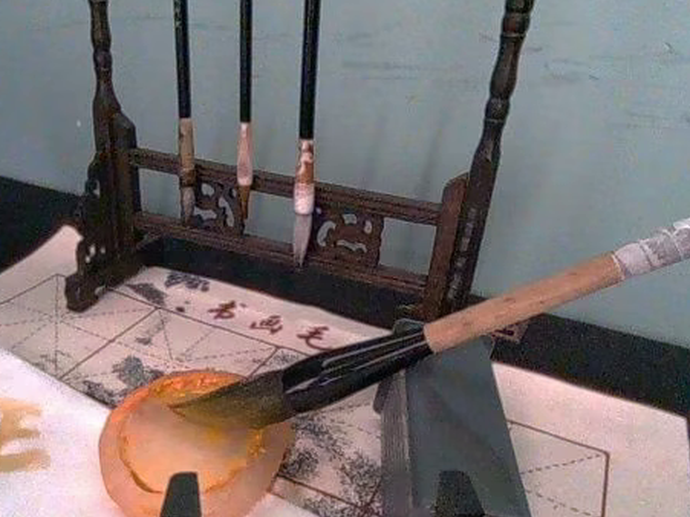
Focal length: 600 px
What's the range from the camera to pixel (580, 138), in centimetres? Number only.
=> 41.8
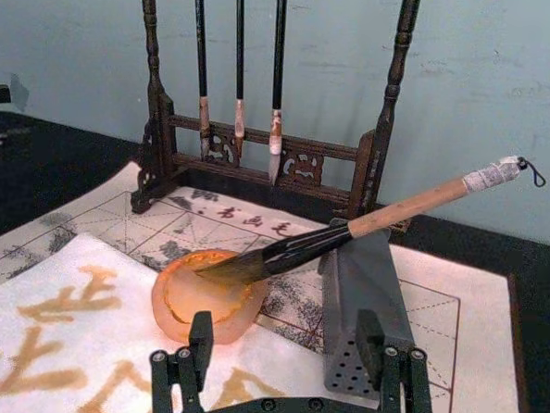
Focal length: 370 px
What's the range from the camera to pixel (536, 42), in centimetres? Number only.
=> 34.0
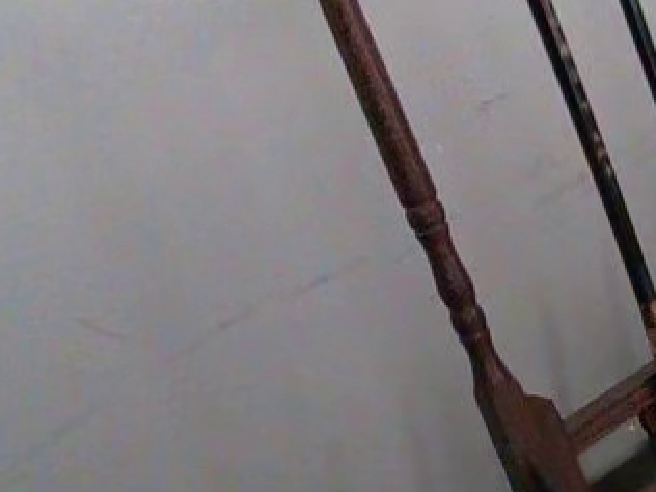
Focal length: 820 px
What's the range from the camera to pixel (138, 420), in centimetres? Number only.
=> 38.1
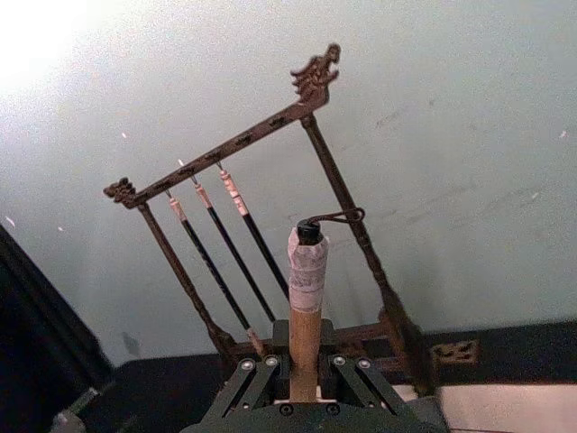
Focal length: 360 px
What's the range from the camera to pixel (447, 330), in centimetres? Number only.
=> 47.1
